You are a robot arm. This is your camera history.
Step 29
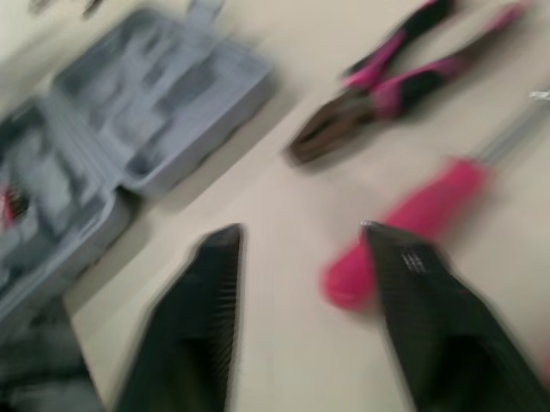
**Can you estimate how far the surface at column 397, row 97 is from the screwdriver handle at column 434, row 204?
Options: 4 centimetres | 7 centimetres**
7 centimetres

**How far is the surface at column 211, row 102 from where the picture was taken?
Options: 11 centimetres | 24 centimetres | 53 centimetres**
24 centimetres

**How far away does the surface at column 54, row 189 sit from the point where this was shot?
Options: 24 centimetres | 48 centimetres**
24 centimetres

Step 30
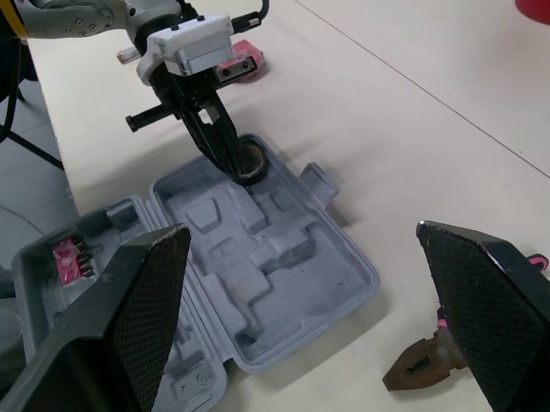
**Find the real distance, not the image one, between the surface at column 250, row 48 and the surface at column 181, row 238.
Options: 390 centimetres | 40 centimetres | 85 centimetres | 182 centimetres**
40 centimetres

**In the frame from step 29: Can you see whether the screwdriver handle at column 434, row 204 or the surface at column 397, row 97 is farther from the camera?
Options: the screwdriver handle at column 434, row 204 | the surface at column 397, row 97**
the surface at column 397, row 97

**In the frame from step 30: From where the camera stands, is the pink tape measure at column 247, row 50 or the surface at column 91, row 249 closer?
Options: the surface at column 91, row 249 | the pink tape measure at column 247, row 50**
the surface at column 91, row 249

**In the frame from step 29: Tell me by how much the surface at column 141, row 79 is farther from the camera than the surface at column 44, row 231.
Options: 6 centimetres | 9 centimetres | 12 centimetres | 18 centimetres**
6 centimetres

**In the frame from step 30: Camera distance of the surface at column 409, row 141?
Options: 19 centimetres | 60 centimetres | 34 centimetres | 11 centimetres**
34 centimetres

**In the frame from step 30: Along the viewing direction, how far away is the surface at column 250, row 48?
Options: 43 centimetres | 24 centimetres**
43 centimetres

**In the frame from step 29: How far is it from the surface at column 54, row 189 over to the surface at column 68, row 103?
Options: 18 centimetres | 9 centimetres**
9 centimetres

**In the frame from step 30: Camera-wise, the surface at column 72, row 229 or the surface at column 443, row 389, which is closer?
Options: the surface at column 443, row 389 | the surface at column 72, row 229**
the surface at column 443, row 389

